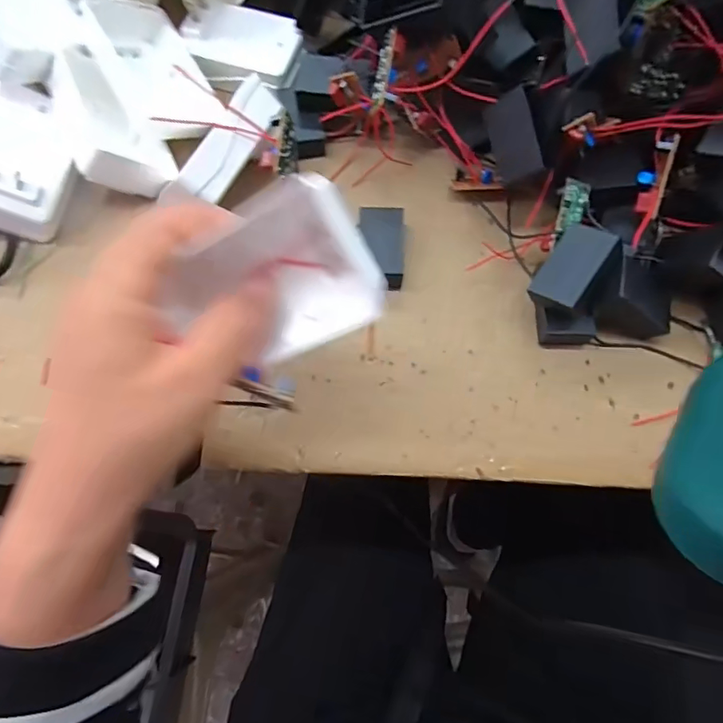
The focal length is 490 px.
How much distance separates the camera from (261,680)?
0.416 meters

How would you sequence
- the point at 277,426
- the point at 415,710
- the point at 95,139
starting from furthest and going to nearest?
the point at 415,710
the point at 95,139
the point at 277,426

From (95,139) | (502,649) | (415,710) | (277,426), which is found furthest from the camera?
(502,649)

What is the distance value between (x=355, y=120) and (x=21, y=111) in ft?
0.689

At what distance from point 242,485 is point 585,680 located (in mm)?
789

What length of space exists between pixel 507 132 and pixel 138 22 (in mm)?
264

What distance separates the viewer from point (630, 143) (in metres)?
0.316

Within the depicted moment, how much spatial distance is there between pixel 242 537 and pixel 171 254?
3.151ft

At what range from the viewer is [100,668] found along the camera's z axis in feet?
0.672

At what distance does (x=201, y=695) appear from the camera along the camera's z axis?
568 mm

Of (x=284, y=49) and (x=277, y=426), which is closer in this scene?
(x=277, y=426)

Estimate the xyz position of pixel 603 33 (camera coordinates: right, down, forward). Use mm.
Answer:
(125, -170, 254)

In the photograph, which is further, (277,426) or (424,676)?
(424,676)

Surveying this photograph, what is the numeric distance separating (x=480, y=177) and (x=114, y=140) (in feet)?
0.804

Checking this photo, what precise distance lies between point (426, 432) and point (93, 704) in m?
0.195

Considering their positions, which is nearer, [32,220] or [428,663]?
[32,220]

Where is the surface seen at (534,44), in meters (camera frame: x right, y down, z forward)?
(0.109, -0.200, 0.310)

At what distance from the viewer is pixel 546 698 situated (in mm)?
379

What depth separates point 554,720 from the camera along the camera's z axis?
37.1 centimetres

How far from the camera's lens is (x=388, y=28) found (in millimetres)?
274

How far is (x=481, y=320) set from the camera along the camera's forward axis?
30.7 cm

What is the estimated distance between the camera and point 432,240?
0.324 metres

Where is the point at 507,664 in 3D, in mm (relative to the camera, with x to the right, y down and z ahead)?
(120, 248, 403)
